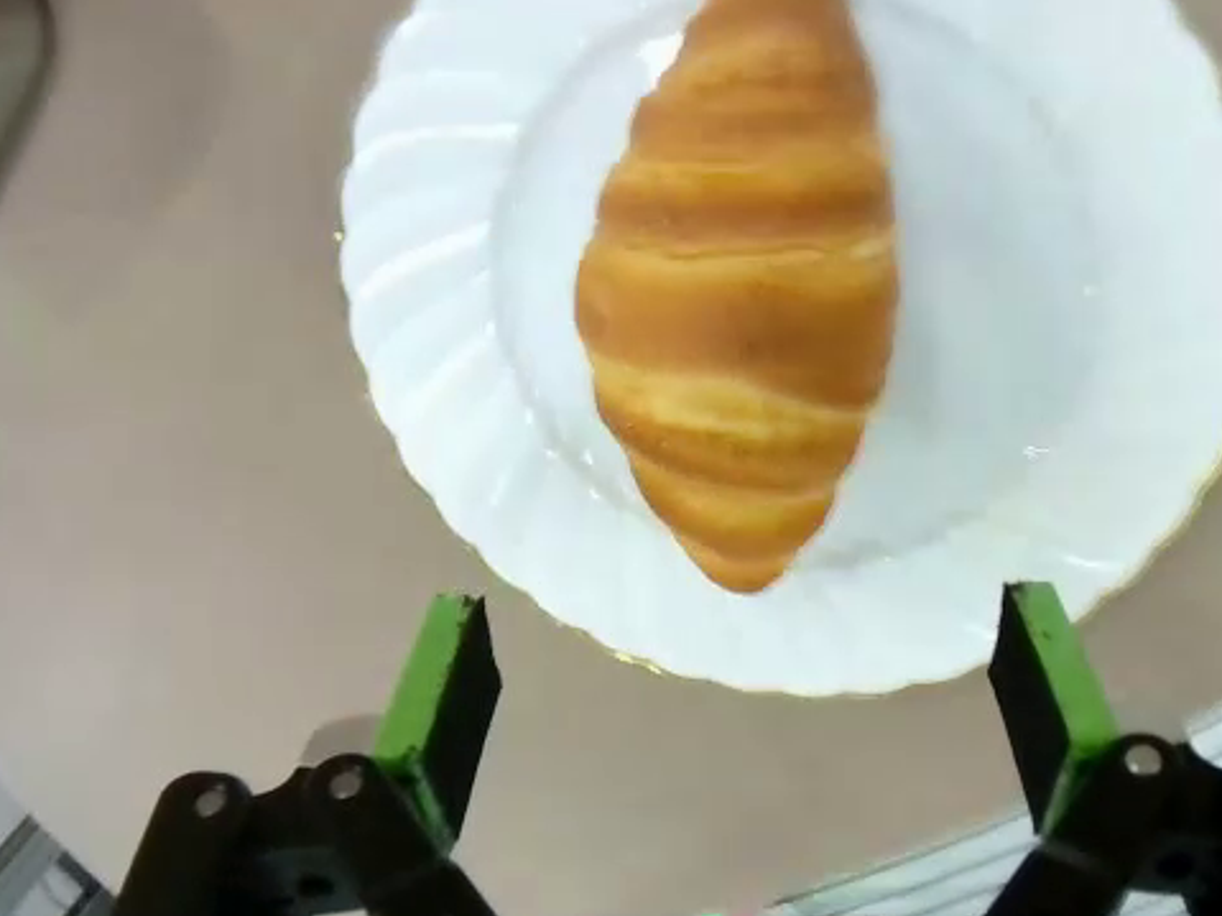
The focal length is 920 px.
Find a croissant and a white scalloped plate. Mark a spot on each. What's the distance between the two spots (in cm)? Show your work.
Croissant: pixel (738, 264), depth ≈ 16.9 cm
White scalloped plate: pixel (1111, 243), depth ≈ 19.1 cm
Difference in the image plane ≈ 8.5 cm
Depth difference = 19.1 - 16.9 = 2.2 cm
Straight-line distance = sqrt(difference in the image plane^2 + depth difference^2) = sqrt(8.5^2 + 2.2^2) = 8.8 cm
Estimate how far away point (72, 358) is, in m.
0.268
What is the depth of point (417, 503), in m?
0.261
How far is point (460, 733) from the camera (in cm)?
11.5
